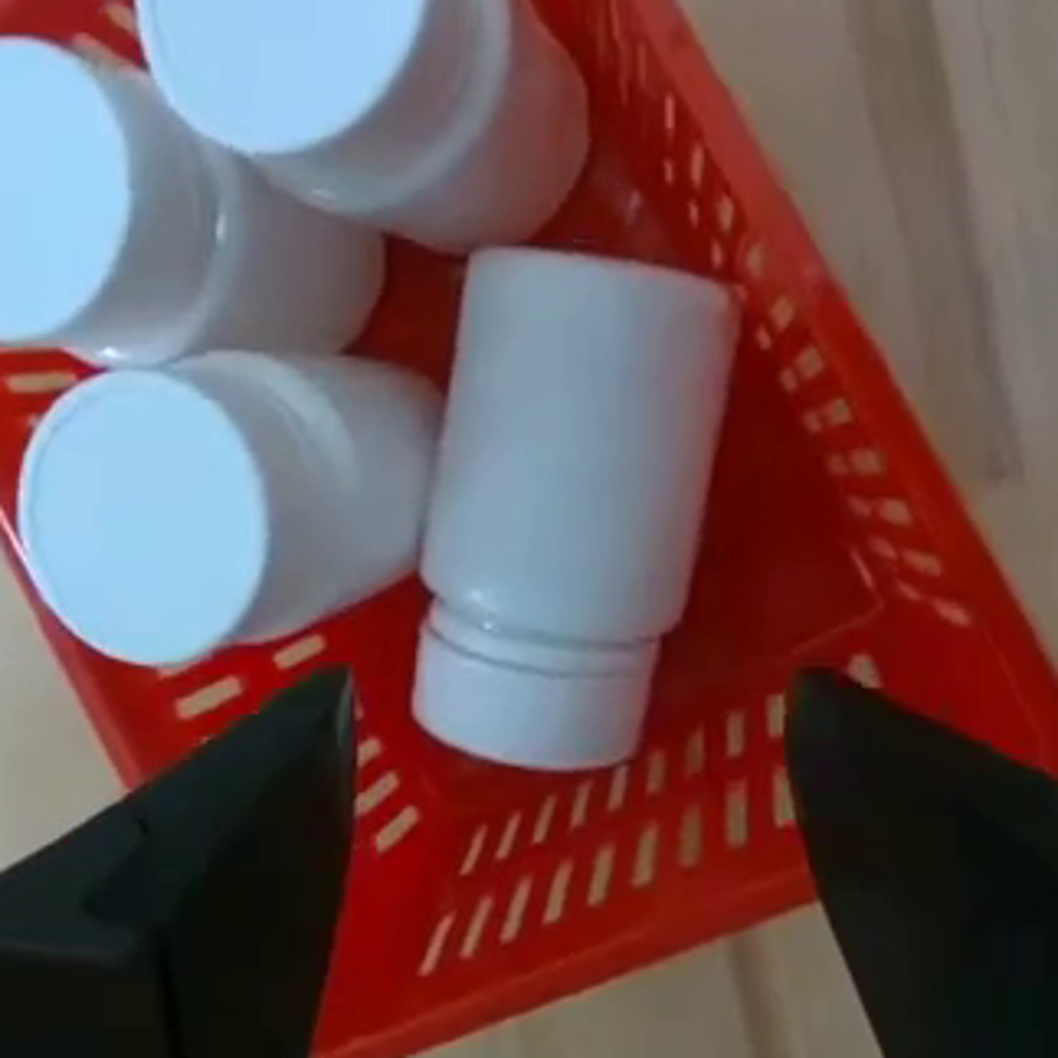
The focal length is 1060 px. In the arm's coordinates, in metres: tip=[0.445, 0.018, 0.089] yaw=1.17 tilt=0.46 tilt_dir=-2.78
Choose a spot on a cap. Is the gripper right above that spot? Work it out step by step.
Cap: pixel (529, 699)
Going straight down, the gripper lands at: (686, 630)
Error right in the image ~ -0.014 m
Error up in the image ~ -0.005 m
Image right, in the arm's axes = (cos(yaw), sin(yaw)) = (cos(1.17), sin(1.17)) = (0.390, 0.921)
Image up, in the arm's axes = (-sin(yaw), cos(yaw)) = (-0.921, 0.390)
Move = error right * image right + error up * image up = -0.014 * (0.390, 0.921) + (-0.005) * (-0.921, 0.390) = (-0.001, -0.015) m
Goal = tip + move = (0.445, 0.018) + (-0.001, -0.015) = (0.444, 0.003) m
Distance to move = sqrt((-0.001)**2 + (-0.015)**2) = 0.015 m
Lined up (within 0.02 m)? 0.015 < 0.02, so yes
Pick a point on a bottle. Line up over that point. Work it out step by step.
Bottle: pixel (594, 348)
Going straight down, the gripper lands at: (686, 630)
Error right in the image ~ -0.005 m
Error up in the image ~ 0.042 m
Image right, in the arm's axes = (cos(yaw), sin(yaw)) = (cos(1.17), sin(1.17)) = (0.390, 0.921)
Image up, in the arm's axes = (-sin(yaw), cos(yaw)) = (-0.921, 0.390)
Move = error right * image right + error up * image up = -0.005 * (0.390, 0.921) + 0.042 * (-0.921, 0.390) = (-0.041, 0.012) m
Goal = tip + move = (0.445, 0.018) + (-0.041, 0.012) = (0.404, 0.030) m
Distance to move = sqrt((-0.041)**2 + 0.012**2) = 0.043 m
Lined up before the move (within 0.02 m)? 0.043 >= 0.02, so no
